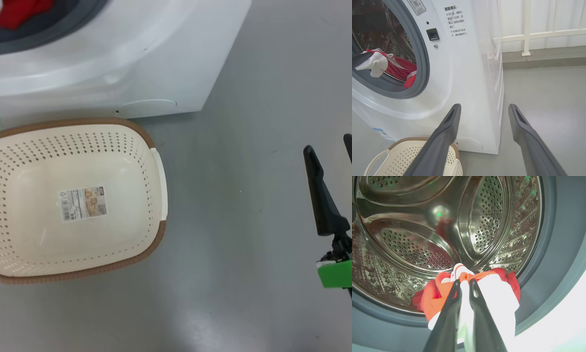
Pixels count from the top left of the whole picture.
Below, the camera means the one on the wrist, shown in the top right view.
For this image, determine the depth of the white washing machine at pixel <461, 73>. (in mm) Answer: 251 millimeters
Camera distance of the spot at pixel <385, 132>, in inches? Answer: 21.8 inches
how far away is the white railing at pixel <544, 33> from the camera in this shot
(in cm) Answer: 77.2 centimeters
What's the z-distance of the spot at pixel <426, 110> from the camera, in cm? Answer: 39.0 centimeters
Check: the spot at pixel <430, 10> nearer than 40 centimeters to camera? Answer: Yes
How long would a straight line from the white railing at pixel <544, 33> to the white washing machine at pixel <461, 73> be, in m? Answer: 0.836 meters
